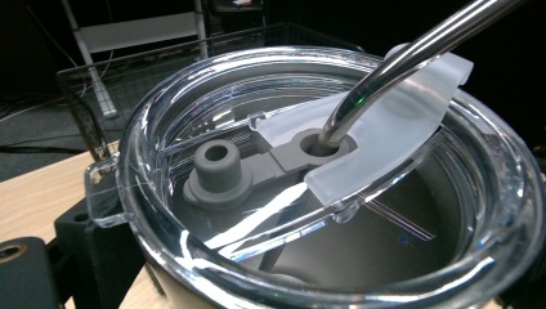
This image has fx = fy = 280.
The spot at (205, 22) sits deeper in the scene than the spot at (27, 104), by 0.33 m.
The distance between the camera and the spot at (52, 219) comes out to 0.34 m.
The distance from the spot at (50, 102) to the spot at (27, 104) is 0.12 m.
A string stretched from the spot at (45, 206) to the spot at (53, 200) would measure 0.01 m.
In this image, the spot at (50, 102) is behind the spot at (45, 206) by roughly 1.39 m.
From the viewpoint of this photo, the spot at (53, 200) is 0.36 m away.
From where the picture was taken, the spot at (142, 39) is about 1.85 m away.
